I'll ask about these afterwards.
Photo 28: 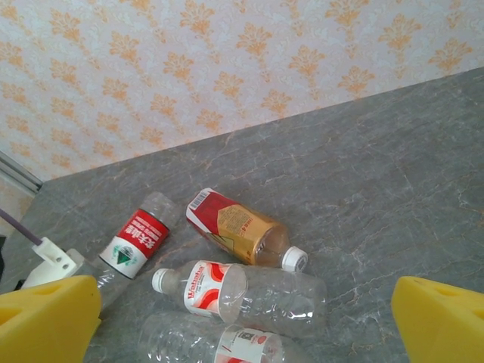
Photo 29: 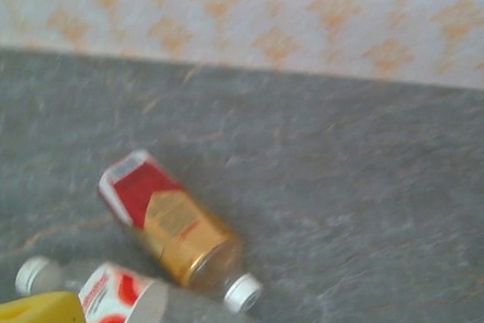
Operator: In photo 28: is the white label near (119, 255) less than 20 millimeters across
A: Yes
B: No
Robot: B: No
